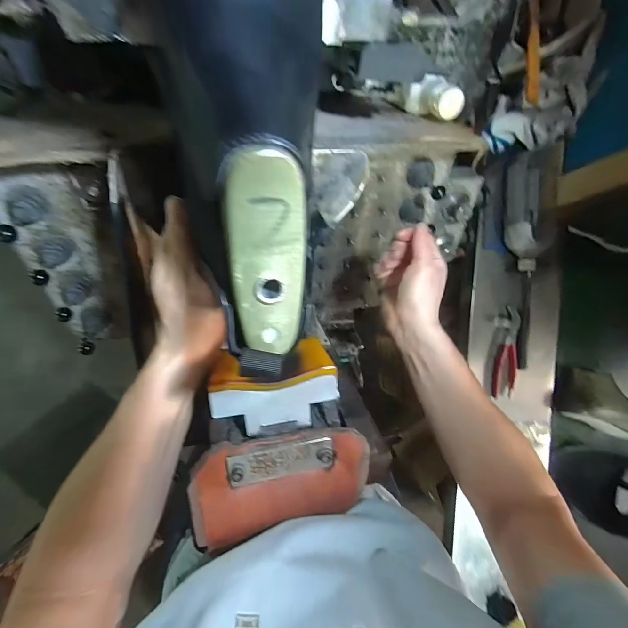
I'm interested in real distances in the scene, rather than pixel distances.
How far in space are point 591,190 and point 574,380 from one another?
1.377 ft

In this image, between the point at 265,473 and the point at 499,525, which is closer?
the point at 265,473

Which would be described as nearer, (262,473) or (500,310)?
(262,473)

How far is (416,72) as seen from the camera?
13.94 inches

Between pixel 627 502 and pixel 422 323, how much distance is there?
986mm

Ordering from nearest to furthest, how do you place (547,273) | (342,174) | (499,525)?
(499,525)
(342,174)
(547,273)

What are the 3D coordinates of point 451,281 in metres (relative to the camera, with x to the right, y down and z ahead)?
(0.324, -0.077, 0.763)

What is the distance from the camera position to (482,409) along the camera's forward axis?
34.4 cm

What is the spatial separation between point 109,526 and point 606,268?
1256 millimetres

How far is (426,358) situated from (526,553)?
18.8 cm

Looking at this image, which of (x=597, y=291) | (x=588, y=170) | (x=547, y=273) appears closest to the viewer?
(x=588, y=170)

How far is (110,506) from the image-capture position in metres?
0.251

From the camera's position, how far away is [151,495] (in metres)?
0.275

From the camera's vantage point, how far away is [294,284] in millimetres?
165

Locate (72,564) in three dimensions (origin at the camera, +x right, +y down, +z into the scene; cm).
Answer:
(-18.1, 18.8, 24.3)

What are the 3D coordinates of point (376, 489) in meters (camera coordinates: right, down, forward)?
(0.083, 0.234, 0.430)

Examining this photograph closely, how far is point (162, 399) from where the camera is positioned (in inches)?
10.12

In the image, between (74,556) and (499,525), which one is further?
(499,525)

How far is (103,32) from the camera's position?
0.204 metres

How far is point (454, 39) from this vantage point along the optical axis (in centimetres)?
61.5

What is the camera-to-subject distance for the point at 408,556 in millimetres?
295

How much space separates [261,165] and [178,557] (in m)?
0.444

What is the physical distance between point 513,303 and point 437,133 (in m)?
0.442
